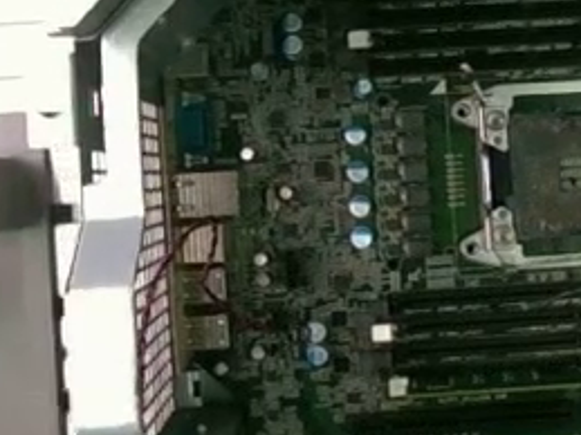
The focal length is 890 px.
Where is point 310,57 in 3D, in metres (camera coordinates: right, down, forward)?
(0.008, -0.065, 0.355)

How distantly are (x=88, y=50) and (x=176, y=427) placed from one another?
0.488 ft

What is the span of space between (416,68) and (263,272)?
0.331 feet

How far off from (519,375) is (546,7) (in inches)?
5.83

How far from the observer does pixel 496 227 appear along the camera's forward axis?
0.35m

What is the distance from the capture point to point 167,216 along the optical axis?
32.4 cm

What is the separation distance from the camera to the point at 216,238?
1.092ft

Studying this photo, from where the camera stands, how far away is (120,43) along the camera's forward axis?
0.23 m

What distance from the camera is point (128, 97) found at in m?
0.23

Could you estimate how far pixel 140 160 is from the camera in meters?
0.23

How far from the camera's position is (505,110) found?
0.35m

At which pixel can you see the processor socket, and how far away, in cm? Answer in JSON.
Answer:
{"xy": [579, 171], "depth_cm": 35.0}

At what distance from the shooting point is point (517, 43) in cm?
34.9

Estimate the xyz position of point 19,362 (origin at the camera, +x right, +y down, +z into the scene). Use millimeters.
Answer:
(-112, 59, 384)

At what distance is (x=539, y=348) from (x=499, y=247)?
44 mm
